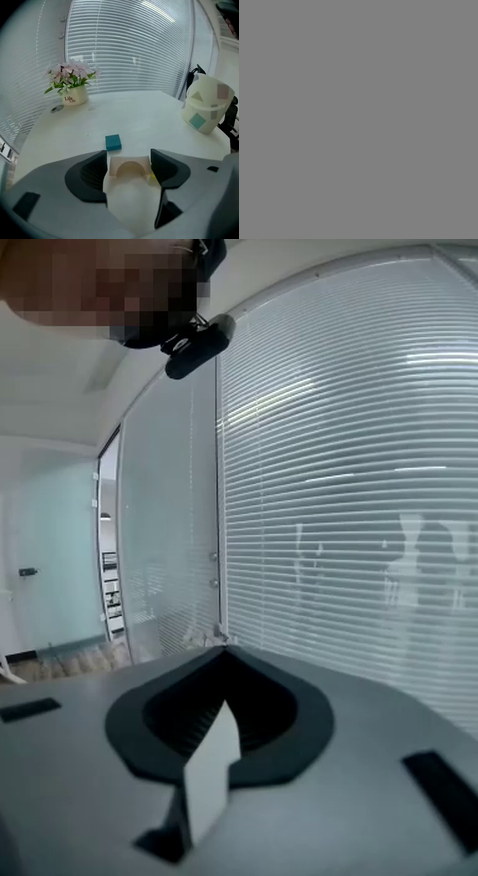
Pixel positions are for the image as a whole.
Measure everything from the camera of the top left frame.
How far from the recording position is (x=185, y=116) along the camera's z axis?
200 millimetres

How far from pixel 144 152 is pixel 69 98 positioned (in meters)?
0.34

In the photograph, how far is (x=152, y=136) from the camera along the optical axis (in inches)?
6.45

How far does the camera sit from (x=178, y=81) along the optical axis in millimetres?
565

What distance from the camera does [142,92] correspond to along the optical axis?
43.6cm

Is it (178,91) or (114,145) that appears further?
(178,91)

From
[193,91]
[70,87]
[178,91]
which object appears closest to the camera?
[193,91]

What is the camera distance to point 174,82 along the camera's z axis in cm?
55.1

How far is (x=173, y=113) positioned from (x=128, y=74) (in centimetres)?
35.1

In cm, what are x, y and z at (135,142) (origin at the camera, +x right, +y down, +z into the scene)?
(3.6, 5.3, 15.3)

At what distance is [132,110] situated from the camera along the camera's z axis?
0.26 m

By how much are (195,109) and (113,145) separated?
0.919 feet

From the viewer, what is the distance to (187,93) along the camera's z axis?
19.4 centimetres

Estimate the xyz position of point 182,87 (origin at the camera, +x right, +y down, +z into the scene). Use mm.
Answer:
(749, -395, 596)

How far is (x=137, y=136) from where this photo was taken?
0.17 m

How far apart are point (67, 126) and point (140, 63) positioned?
1.666 feet

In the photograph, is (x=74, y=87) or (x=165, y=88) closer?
(x=74, y=87)
